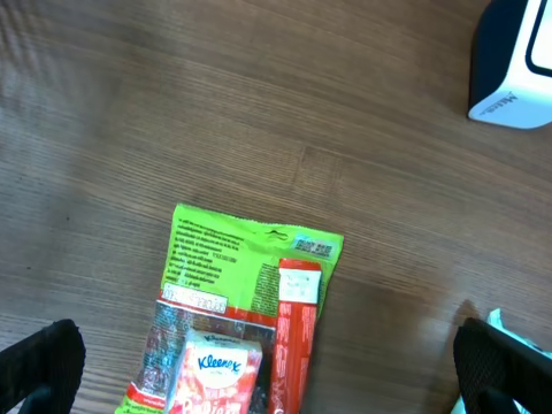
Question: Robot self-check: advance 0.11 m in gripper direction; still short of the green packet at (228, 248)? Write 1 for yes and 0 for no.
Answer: 1

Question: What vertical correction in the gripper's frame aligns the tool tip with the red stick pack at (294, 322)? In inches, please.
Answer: down: 5.1 in

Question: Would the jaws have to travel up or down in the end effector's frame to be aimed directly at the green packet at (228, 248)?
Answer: down

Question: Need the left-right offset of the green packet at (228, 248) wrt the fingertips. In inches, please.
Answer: left: 1.3 in

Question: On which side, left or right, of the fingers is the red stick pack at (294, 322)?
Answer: right

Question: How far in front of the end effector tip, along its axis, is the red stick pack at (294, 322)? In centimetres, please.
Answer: 14.4 cm

